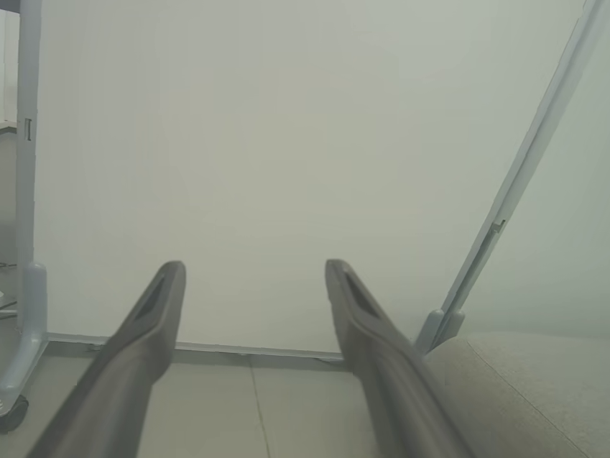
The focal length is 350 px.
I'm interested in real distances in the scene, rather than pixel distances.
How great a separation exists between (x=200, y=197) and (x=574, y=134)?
2.780 feet

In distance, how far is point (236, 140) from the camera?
0.632 m

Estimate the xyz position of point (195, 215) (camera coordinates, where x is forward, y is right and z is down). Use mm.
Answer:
(661, -210, -27)

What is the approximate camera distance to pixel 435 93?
0.720m

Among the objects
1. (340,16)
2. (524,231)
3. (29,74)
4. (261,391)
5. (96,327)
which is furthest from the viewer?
(524,231)

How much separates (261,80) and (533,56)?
1.827 feet

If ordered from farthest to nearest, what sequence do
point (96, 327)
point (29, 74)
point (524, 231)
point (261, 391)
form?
point (524, 231) > point (261, 391) > point (96, 327) > point (29, 74)

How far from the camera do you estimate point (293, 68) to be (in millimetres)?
617

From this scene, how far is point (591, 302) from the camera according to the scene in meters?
1.147

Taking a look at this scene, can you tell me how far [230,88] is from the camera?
1.957 ft

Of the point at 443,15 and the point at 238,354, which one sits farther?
the point at 238,354

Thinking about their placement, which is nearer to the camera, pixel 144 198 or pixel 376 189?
pixel 144 198

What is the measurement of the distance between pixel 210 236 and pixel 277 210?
14.6 cm

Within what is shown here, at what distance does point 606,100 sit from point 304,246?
0.747m

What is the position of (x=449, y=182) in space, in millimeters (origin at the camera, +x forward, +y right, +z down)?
(814, 315, -100)

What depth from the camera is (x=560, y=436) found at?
0.457m

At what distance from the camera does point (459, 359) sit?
61.5 centimetres

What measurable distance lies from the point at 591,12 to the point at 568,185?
0.374 m

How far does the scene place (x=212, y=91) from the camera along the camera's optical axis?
58.8 cm

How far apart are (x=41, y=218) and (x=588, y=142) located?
1.182m

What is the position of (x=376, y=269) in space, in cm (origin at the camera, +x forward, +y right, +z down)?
(84.9, 16.6, 9.7)

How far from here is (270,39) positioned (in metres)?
0.588

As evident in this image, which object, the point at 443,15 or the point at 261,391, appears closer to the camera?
the point at 443,15
